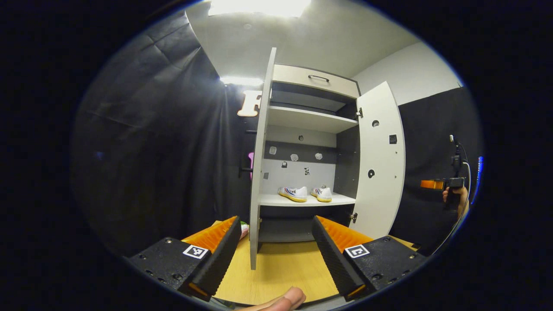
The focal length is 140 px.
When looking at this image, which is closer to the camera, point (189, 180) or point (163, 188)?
point (163, 188)

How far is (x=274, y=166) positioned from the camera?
0.779m

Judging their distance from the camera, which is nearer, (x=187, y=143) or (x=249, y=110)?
(x=187, y=143)

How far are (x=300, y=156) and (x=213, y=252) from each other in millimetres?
754

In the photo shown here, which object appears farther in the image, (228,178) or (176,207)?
(228,178)

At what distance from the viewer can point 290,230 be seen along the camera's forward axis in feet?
1.822

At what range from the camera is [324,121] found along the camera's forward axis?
65.8cm

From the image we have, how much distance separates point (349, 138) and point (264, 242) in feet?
2.345

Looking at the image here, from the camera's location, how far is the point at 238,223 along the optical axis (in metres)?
0.137

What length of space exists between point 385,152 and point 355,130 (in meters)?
0.259

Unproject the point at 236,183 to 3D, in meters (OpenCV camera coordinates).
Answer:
(-0.311, 0.240, 1.034)

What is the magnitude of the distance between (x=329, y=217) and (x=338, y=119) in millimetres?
630

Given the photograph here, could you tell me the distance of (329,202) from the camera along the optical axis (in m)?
0.531

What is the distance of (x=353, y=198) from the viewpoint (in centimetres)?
56.6

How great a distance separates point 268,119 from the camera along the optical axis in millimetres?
703

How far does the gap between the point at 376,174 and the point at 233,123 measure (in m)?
1.053

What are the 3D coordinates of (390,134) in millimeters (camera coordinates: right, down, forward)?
(432, -96, 382)

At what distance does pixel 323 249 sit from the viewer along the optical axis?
0.303ft

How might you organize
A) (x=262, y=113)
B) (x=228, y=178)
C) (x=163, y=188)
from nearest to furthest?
1. (x=262, y=113)
2. (x=163, y=188)
3. (x=228, y=178)

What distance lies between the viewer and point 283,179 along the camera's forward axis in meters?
0.782

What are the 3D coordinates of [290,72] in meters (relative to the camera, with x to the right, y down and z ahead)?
(0.074, -0.493, 0.586)

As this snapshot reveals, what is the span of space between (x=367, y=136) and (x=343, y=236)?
23.27 inches

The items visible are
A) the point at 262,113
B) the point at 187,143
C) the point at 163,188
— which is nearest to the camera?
the point at 262,113
